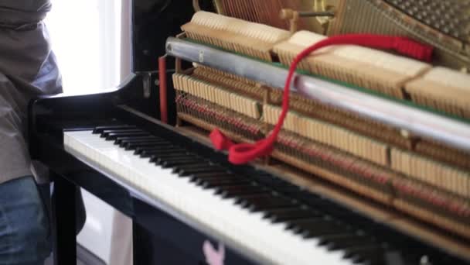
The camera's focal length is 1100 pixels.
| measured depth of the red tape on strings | 1.44 m. |
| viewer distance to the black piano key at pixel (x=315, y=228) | 1.35 m. |
